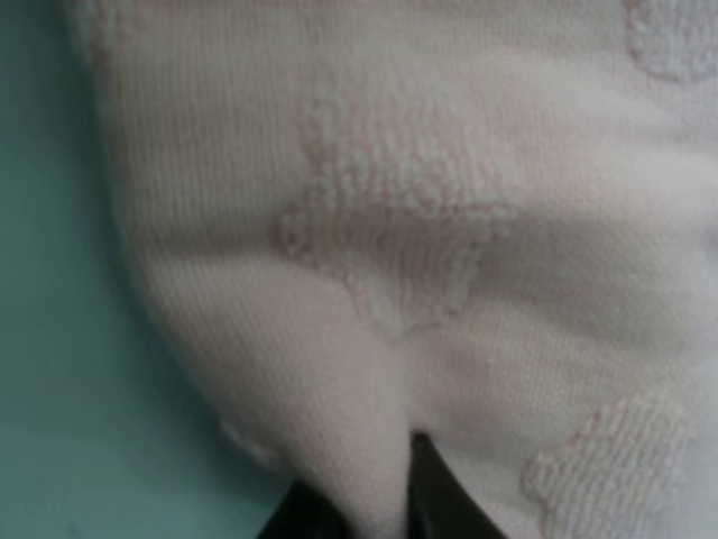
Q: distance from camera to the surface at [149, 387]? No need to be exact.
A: ~117 mm
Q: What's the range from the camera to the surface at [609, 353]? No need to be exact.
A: ~115 mm
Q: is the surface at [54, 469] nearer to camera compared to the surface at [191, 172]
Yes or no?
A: no
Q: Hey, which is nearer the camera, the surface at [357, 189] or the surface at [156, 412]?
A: the surface at [357, 189]
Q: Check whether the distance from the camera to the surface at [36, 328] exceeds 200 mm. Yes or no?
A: no
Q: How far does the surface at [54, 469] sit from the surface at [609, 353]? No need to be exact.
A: ~97 mm
